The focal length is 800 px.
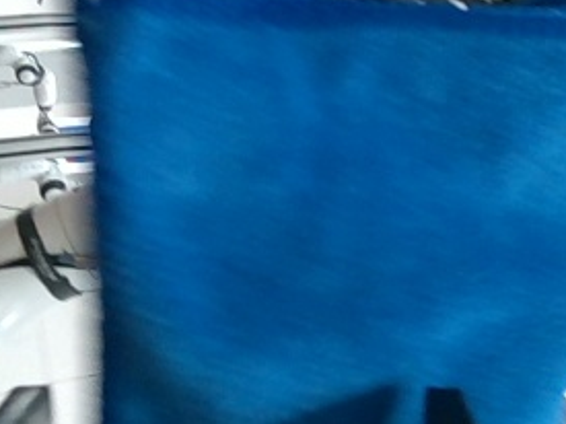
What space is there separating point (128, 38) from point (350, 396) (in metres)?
0.078

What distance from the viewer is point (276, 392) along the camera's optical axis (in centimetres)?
14.8

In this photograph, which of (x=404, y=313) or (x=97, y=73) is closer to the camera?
(x=97, y=73)

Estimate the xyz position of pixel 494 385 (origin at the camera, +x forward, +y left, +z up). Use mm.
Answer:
(158, -41, -34)

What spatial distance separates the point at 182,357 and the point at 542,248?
0.229 feet

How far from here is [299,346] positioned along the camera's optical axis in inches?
5.76

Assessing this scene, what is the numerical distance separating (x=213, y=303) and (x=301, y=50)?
0.046 m

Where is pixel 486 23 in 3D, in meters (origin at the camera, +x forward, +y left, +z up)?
(0.136, -0.035, 0.033)

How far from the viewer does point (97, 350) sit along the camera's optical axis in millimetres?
143

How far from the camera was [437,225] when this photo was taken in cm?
14.5

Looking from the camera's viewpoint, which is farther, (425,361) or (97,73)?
(425,361)

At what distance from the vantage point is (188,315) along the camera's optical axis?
0.139 meters

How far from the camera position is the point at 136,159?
13.0 cm

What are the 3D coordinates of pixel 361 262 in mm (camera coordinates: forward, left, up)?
(144, -14, -9)

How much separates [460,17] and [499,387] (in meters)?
0.072

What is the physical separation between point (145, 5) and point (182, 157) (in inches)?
0.99

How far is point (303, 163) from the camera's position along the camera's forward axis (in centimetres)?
13.7

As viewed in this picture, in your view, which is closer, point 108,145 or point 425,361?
point 108,145

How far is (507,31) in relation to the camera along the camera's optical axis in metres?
0.137

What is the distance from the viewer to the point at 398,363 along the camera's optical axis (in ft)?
0.502
